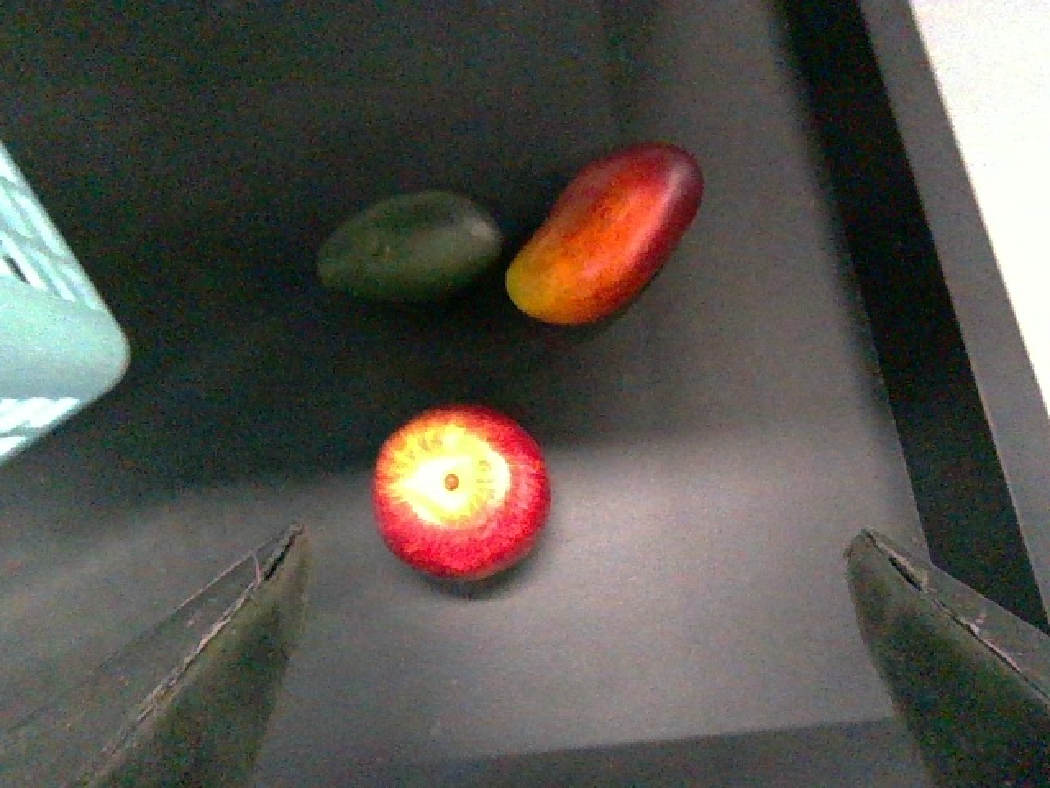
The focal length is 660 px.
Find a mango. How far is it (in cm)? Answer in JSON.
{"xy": [602, 232], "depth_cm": 32.8}
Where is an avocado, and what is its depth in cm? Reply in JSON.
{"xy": [410, 248], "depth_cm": 33.2}
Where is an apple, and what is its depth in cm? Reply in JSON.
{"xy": [460, 491], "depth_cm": 27.2}
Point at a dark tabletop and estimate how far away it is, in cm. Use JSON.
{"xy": [771, 494], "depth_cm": 33.7}
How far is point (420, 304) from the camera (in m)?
0.367
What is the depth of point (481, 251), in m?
0.340
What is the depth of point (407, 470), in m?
0.276
